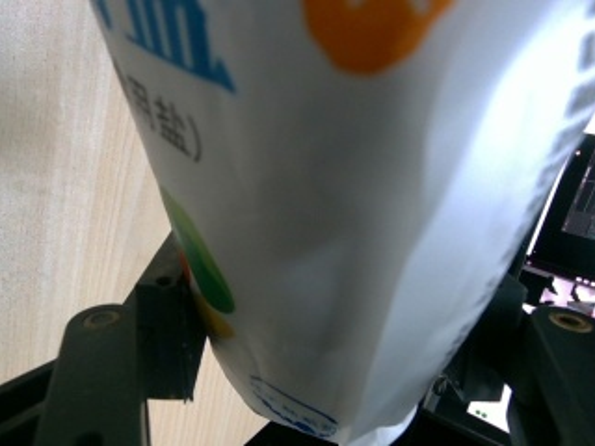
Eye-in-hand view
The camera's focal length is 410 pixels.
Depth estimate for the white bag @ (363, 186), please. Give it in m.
0.044
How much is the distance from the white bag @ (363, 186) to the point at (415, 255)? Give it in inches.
0.5
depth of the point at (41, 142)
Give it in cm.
14.9
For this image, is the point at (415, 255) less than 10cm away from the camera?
Yes.
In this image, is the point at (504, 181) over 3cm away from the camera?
Yes.
